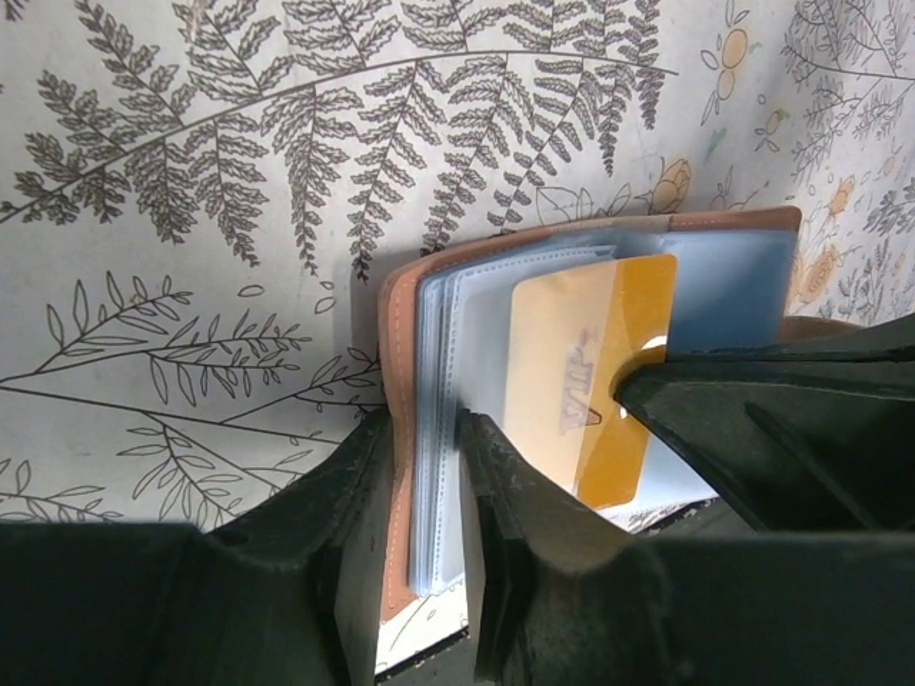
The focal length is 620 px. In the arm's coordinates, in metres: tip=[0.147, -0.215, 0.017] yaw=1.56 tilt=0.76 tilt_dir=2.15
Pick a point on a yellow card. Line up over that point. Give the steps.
Yellow card: pixel (588, 310)
Going straight down, the gripper lands at: (428, 426)
Error right in the picture: about 0.050 m
Error up in the picture: about 0.020 m
Picture right, in the arm's axes = (cos(yaw), sin(yaw)) = (cos(1.56), sin(1.56)) = (0.011, 1.000)
Picture up, in the arm's axes = (-sin(yaw), cos(yaw)) = (-1.000, 0.011)
Move = error right * picture right + error up * picture up = 0.050 * (0.011, 1.000) + 0.020 * (-1.000, 0.011) = (-0.019, 0.050) m
New position = tip + move = (0.147, -0.215) + (-0.019, 0.050) = (0.128, -0.165) m
Distance to move = sqrt((-0.019)^2 + 0.050^2) = 0.053 m
Already lined up (within 0.02 m)? 0.053 >= 0.02, so no
